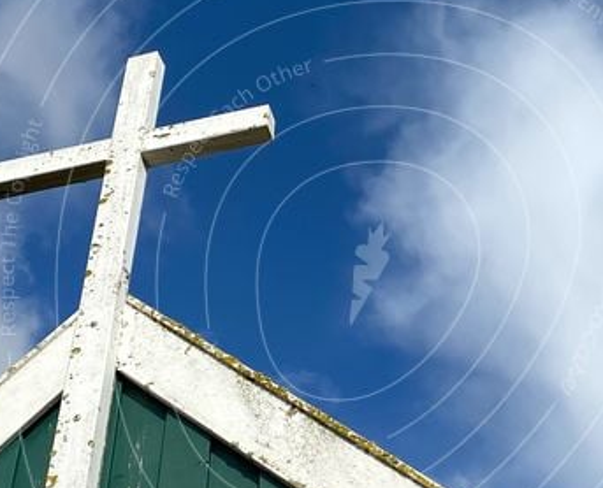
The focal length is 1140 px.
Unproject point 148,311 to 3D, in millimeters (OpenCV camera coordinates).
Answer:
(-661, 297, 4995)

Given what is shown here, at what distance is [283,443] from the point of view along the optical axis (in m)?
4.36

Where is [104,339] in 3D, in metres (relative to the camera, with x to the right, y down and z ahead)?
(-0.82, 0.40, 4.83)

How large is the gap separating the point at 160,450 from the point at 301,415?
1.96 ft

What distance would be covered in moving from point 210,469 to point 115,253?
3.85 feet

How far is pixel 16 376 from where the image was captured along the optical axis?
197 inches

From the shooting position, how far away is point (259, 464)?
14.2 feet

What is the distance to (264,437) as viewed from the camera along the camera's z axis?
4.39 metres

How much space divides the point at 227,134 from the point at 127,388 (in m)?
1.35

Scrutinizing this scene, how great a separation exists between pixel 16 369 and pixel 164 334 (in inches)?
26.9

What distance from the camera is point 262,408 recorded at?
449cm

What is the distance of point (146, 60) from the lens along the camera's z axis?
5.84 metres

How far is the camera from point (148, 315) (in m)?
4.98

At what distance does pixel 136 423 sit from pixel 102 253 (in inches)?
33.1

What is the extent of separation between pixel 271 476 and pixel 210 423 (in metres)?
0.37

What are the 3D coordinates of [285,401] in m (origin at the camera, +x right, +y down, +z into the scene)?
(-0.06, 0.62, 4.48)

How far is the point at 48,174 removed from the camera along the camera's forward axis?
5.64 meters

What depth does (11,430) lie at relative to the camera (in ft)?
15.8
